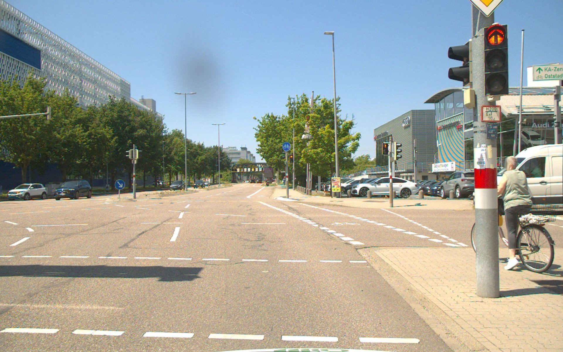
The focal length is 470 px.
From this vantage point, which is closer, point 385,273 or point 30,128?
point 385,273

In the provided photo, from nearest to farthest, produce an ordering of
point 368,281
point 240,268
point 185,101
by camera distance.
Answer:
point 368,281 → point 240,268 → point 185,101

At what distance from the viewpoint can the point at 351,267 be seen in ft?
26.0

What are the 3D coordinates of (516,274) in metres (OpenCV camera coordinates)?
(3.51, 1.47, 7.21)

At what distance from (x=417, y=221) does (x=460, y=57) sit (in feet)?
30.7

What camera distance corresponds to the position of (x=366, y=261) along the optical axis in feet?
27.5

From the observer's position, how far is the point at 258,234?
1217 cm

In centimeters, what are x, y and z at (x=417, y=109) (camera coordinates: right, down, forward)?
(2095, -969, 7574)

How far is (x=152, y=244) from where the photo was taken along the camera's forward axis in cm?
1022

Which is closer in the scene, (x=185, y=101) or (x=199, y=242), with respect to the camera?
(x=199, y=242)

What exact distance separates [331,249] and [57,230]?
802 centimetres

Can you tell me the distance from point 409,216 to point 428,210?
3.46m

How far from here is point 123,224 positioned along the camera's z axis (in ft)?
47.2

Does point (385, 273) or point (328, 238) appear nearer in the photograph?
point (385, 273)

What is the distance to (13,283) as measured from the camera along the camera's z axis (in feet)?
21.2

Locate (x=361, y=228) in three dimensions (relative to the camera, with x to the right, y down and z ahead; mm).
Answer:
(2128, 1492, 13383)

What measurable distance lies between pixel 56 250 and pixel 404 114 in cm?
7519

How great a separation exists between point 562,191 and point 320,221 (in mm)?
9243

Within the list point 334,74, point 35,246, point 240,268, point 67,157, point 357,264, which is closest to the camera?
point 240,268

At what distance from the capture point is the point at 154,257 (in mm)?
8499

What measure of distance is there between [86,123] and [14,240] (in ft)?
197

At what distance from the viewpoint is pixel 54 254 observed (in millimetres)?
8923

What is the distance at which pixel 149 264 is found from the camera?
26.2ft
